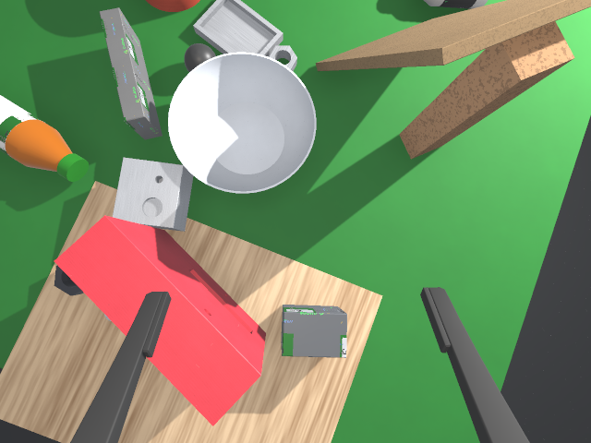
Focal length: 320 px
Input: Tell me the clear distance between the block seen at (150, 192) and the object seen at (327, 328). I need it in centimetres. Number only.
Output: 15
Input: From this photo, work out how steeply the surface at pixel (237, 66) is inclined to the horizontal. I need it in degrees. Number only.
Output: 64
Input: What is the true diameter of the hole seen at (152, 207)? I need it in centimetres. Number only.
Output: 2
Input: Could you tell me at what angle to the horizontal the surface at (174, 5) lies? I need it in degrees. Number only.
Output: 78
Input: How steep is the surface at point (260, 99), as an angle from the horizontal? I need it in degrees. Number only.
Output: 46
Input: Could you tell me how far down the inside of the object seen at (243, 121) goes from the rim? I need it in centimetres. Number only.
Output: 5
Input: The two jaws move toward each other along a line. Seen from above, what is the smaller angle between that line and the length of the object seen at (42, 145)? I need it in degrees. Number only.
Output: 33
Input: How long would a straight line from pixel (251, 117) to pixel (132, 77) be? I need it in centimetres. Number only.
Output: 14
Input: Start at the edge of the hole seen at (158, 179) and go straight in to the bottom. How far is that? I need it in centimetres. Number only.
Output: 1
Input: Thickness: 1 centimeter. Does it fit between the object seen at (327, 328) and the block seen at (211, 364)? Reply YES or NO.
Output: YES.
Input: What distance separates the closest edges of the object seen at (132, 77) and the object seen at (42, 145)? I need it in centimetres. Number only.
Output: 7
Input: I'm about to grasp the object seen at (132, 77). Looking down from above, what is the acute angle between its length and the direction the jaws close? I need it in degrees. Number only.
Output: 76
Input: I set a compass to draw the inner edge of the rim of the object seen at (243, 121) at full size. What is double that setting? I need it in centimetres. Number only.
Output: 16
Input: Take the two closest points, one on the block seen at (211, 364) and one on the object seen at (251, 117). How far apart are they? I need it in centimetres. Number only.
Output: 7
